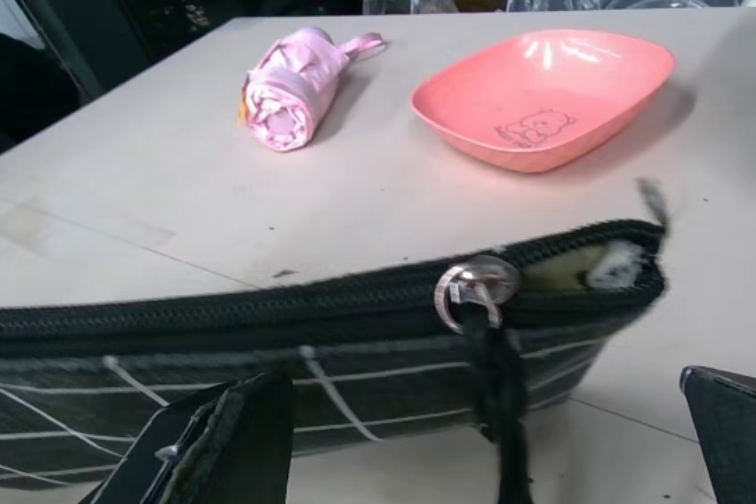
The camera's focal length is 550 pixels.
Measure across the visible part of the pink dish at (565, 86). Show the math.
True size ≈ 13.6 cm
Edges: (449, 141), (656, 44)
Apparent size = sqrt((656 - 449)^2 + (141 - 44)^2) = 229 px
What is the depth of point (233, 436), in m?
0.072
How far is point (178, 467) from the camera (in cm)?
6.3
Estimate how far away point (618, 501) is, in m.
0.181
